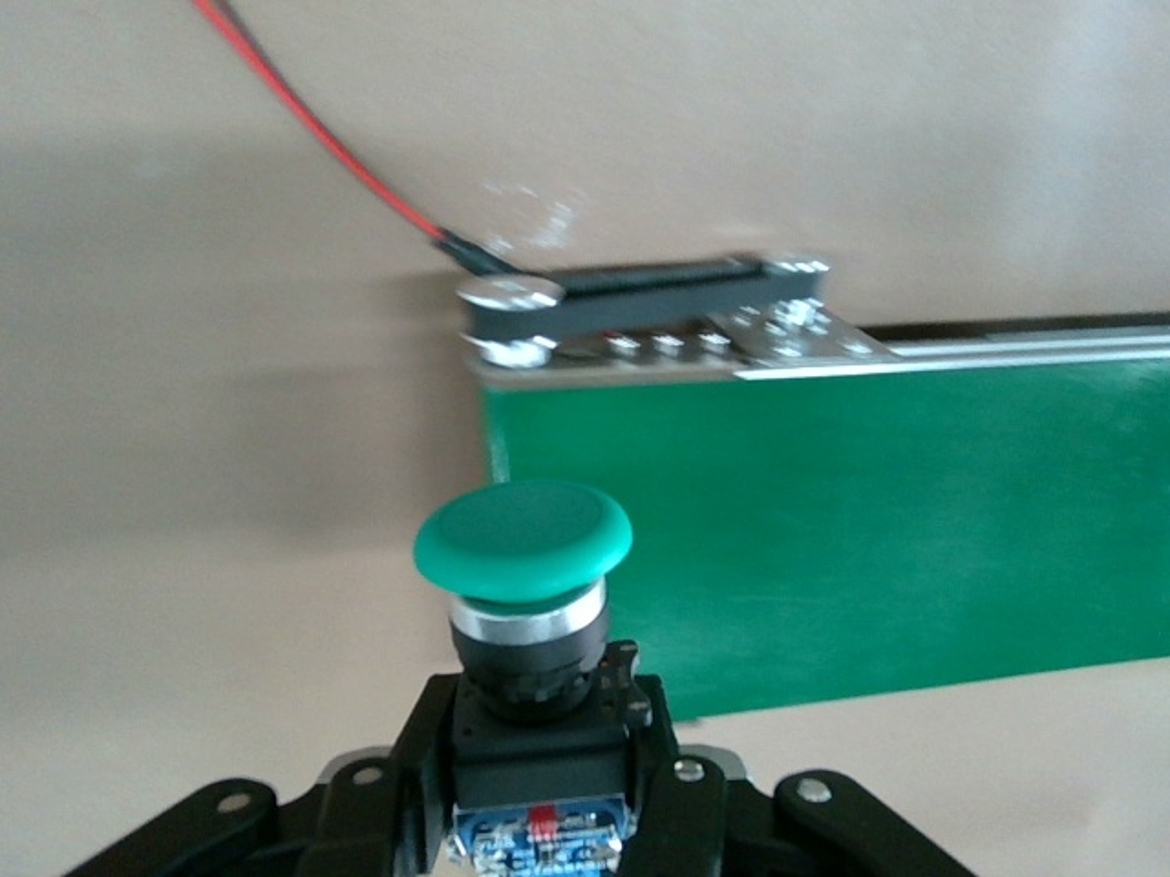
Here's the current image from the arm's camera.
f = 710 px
**Looking at the picture, what's the actual width of the green-capped button at 518,539, in cm?**
3.7 centimetres

**How far back from the lens is the green-capped button at 518,539, in cm?**
12.0 centimetres

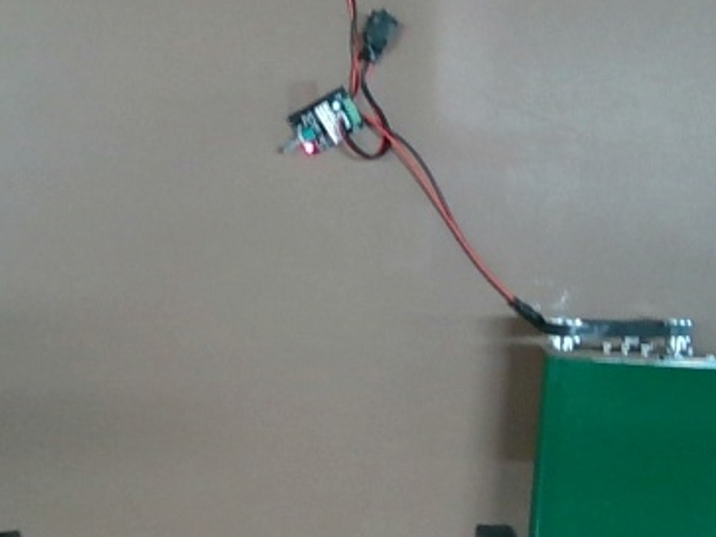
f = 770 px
**Looking at the picture, what's the actual width of the small circuit board at 320,125, in cm?**
3.6 centimetres

**How far back from the lens is the small circuit board at 320,125, in cm?**
58.6 centimetres

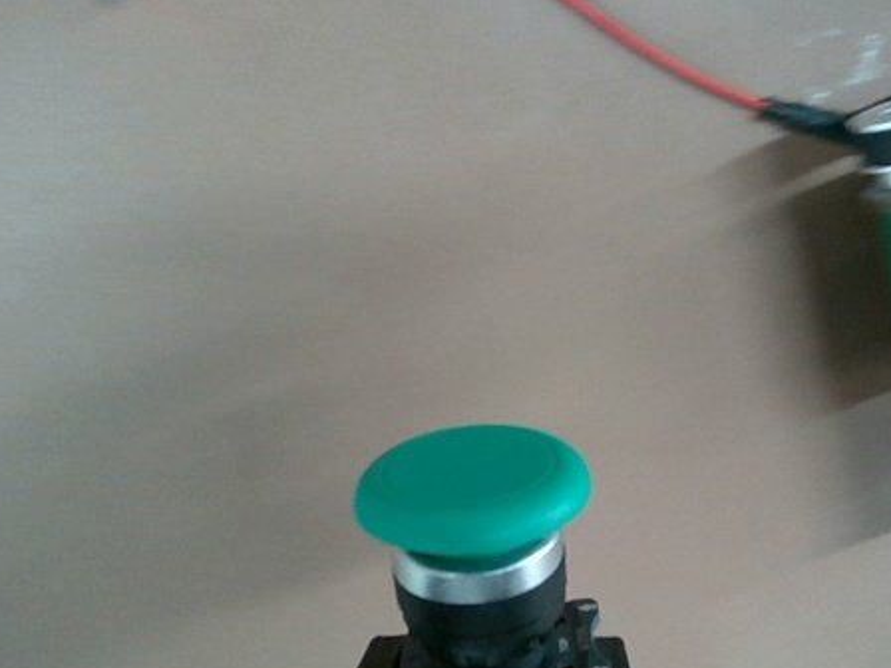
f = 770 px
**How far back from the lens is the green-capped button at 468,490, in cm?**
11.7 centimetres

